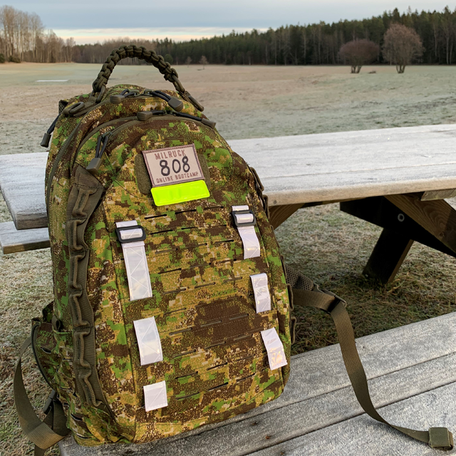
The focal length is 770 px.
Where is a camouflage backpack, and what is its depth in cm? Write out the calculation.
Pixel: (160, 273)
Endpoints: (114, 53), (192, 427)
Span in pixels = √((192 − 114)² + (427 − 53)²) = 382 px
True span ≈ 52.1 cm
Distance from the camera = focal length × true span ÷ span in pixels = 770 × 52.1 ÷ 382 = 105.0 cm
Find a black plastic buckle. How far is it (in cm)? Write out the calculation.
Pixel: (130, 239)
Endpoints: (117, 234), (144, 234)
Span in pixels = 144 − 117 = 27 px
True span ≈ 3.7 cm
Distance from the camera = focal length × true span ÷ span in pixels = 770 × 3.7 ÷ 27 = 105.5 cm
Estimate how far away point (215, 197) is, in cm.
109.8
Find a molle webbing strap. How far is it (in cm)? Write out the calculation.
Pixel: (78, 281)
Endpoints: (78, 166), (89, 403)
Span in pixels = √((89 − 78)² + (403 − 166)²) = 237 px
True span ≈ 30.7 cm
Distance from the camera = focal length × true span ÷ span in pixels = 770 × 30.7 ÷ 237 = 99.7 cm
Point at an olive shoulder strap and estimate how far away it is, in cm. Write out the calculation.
Pixel: (353, 355)
Endpoints: (288, 268), (447, 449)
Span in pixels = √((447 − 288)² + (449 − 268)²) = 241 px
True span ≈ 36.4 cm
Distance from the camera = focal length × true span ÷ span in pixels = 770 × 36.4 ÷ 241 = 116.3 cm
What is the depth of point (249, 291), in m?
1.076
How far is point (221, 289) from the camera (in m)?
1.056
